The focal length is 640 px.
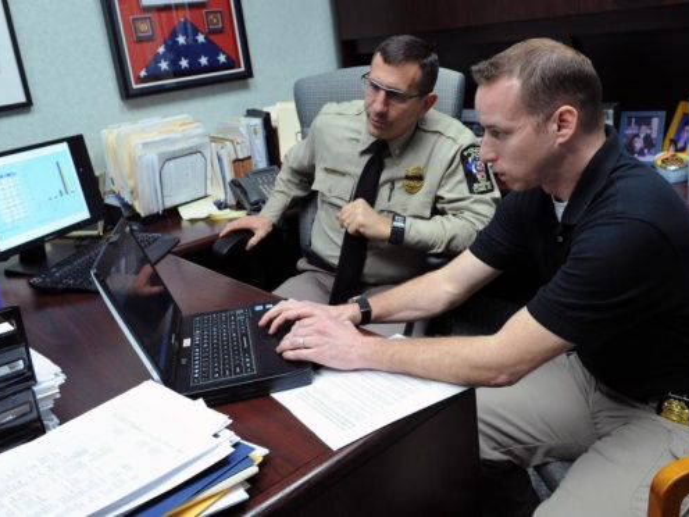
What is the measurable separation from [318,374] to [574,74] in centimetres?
69

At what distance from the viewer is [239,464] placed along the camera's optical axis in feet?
2.82

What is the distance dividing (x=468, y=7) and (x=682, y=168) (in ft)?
3.10

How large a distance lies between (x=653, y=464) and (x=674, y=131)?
145cm

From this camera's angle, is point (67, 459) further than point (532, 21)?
No

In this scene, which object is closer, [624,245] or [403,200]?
[624,245]

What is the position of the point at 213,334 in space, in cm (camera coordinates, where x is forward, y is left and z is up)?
(125, 26, -15)

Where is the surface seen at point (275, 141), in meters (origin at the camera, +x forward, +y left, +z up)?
(2.67, 0.28, 0.49)

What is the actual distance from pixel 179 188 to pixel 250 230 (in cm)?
40

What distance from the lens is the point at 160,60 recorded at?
8.40 ft

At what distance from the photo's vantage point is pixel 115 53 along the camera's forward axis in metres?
2.45

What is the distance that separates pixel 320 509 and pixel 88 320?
0.81 m

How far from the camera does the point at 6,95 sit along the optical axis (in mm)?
2223

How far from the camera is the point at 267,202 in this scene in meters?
2.23

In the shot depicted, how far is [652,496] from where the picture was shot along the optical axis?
35.9 inches

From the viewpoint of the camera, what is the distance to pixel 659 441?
3.78 feet

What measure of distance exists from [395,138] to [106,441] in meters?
1.28

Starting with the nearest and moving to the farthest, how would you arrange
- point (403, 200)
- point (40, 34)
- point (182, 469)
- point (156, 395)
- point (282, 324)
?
point (182, 469), point (156, 395), point (282, 324), point (403, 200), point (40, 34)

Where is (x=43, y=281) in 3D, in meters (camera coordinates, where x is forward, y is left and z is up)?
(1.68, 0.78, -0.06)

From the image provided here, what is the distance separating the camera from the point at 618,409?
4.14ft

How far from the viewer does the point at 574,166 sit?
118cm

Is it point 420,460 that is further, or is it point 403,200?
point 403,200

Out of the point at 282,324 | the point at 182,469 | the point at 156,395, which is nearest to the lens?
the point at 182,469
